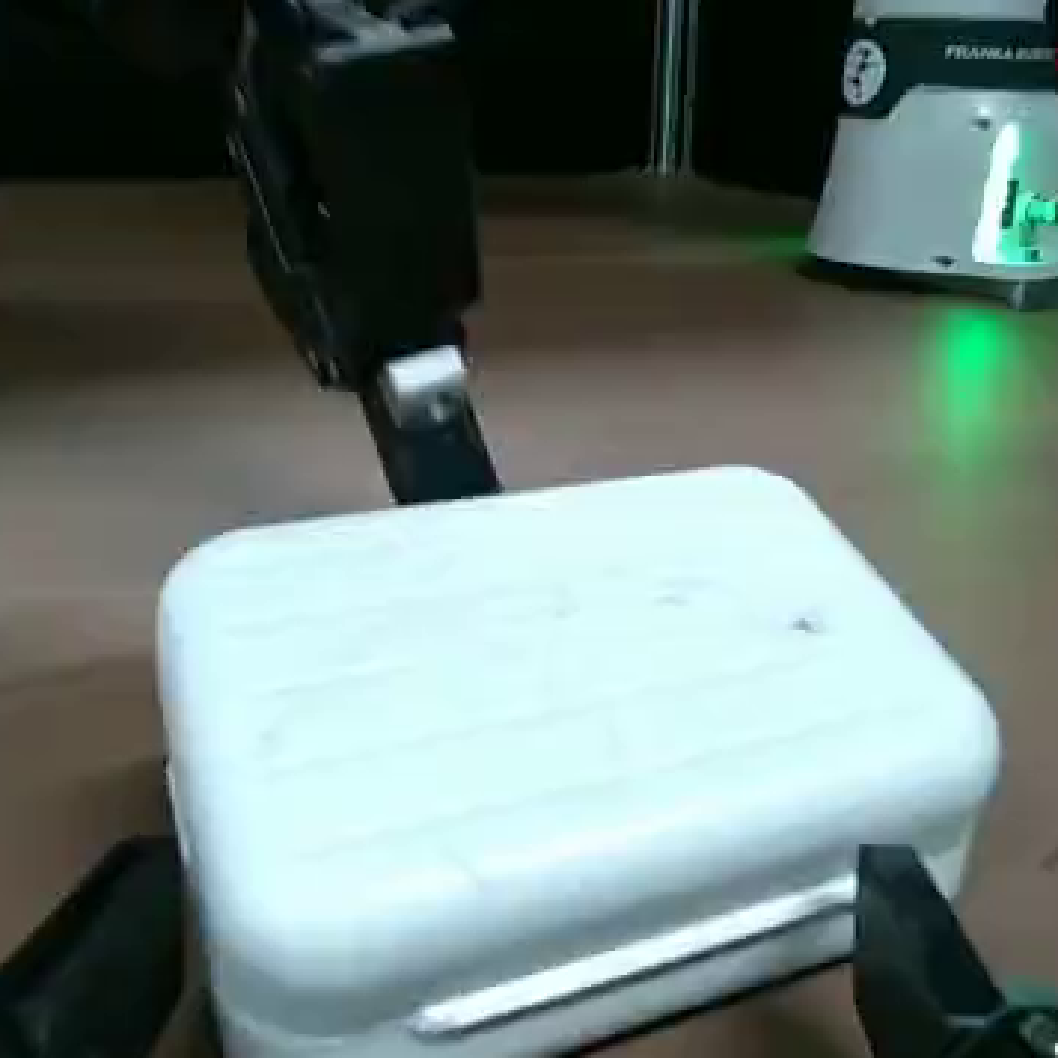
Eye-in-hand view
> width of the white box, in cm? Number only.
10.3
